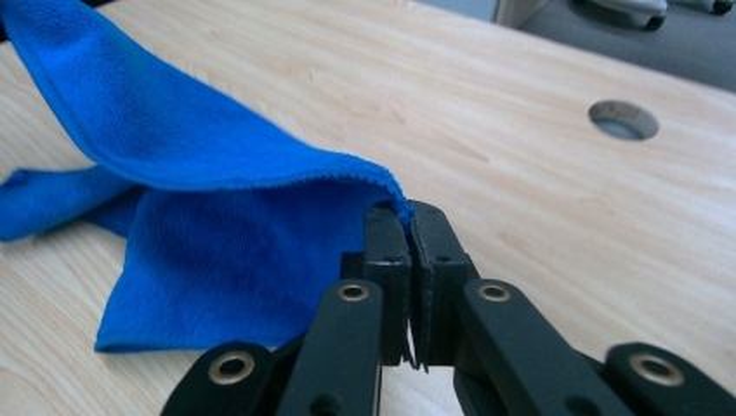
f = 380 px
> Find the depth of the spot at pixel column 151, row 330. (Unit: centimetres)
18.3 cm
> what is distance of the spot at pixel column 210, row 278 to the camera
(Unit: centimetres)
19.9 cm
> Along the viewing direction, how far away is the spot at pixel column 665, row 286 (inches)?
8.0 in
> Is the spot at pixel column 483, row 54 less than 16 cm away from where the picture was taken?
no
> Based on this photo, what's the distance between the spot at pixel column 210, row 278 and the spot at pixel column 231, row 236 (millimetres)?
24 mm
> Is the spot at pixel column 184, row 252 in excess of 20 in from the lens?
no
